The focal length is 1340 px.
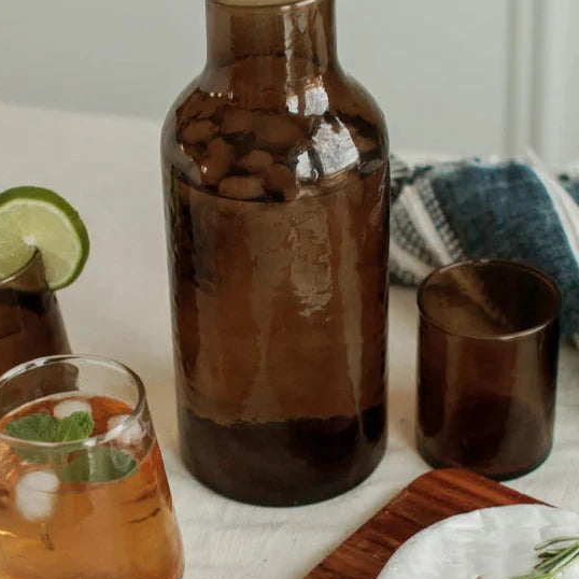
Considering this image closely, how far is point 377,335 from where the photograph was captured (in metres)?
0.88

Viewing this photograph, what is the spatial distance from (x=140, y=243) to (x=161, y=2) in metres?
1.24

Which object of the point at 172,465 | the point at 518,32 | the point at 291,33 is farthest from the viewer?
the point at 518,32

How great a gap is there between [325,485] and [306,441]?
0.14 feet

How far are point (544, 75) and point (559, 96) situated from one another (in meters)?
0.06

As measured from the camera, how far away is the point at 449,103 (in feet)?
7.80

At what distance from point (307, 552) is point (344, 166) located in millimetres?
252

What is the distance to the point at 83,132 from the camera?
139 centimetres

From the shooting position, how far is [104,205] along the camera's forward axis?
49.9 inches

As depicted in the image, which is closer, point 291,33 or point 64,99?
point 291,33

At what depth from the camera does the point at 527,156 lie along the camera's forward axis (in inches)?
47.7

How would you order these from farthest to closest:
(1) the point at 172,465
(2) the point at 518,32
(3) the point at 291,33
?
(2) the point at 518,32
(1) the point at 172,465
(3) the point at 291,33

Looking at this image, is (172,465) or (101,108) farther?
(101,108)

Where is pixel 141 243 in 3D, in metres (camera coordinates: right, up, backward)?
(-0.13, 0.04, -1.22)

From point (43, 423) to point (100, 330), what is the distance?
1.14ft

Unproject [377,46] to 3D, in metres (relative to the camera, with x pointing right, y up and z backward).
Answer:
(0.15, 0.42, -2.33)

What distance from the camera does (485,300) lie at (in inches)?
38.0

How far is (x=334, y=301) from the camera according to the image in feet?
2.76

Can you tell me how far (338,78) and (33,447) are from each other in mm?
286

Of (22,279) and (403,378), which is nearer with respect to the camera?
(22,279)

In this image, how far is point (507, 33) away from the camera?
7.45 feet

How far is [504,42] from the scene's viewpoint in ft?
7.48

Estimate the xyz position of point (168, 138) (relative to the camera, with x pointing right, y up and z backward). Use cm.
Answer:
(-7, 9, -82)
